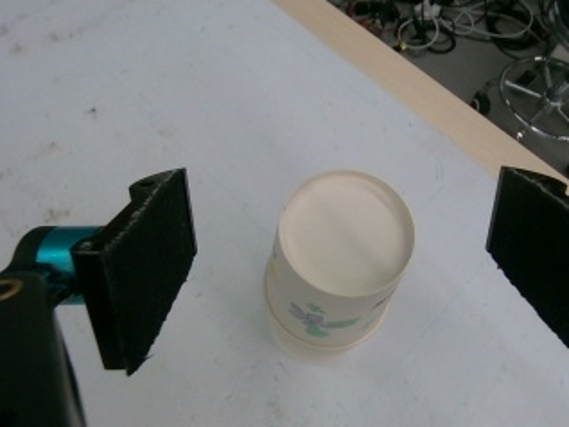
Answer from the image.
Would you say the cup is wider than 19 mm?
yes
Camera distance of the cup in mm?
The camera is 144 mm from the cup.
